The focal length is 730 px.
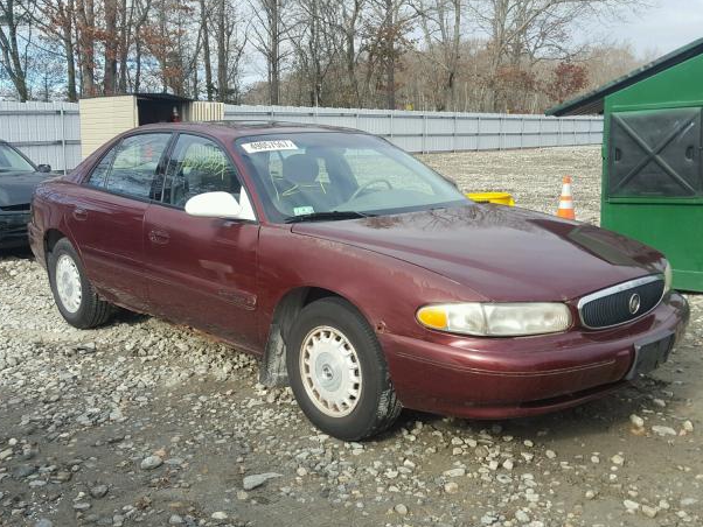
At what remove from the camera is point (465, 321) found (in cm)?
303

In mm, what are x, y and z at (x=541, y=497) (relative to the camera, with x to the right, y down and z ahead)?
(793, 979, 3058)

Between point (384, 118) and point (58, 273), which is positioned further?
point (384, 118)

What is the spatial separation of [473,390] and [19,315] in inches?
180

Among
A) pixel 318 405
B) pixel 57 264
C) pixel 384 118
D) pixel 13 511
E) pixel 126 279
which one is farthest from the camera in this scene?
pixel 384 118

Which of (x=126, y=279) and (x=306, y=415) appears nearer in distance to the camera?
(x=306, y=415)

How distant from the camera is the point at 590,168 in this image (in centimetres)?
2491

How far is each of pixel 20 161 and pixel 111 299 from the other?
594 cm

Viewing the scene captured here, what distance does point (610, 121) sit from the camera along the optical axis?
6720mm

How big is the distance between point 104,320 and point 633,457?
12.9ft

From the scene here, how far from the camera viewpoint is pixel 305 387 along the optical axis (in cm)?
370

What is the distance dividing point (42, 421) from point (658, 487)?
307 centimetres

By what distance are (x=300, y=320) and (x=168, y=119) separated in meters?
16.5

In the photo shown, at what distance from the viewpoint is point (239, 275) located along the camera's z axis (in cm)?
395

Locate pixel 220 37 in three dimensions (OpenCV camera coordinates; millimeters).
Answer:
(-7466, -12841, 41894)

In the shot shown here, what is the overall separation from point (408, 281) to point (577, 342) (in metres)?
0.76

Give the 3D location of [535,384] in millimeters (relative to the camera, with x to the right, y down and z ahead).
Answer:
(749, 492, 2983)

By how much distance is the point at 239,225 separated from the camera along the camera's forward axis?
3.96 metres

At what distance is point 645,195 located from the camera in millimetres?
6577

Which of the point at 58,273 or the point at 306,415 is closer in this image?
the point at 306,415

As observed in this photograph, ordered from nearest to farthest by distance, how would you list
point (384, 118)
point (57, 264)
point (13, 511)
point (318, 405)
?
point (13, 511), point (318, 405), point (57, 264), point (384, 118)

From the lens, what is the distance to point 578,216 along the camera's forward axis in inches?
467

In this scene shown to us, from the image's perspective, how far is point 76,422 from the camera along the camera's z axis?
3.92 meters
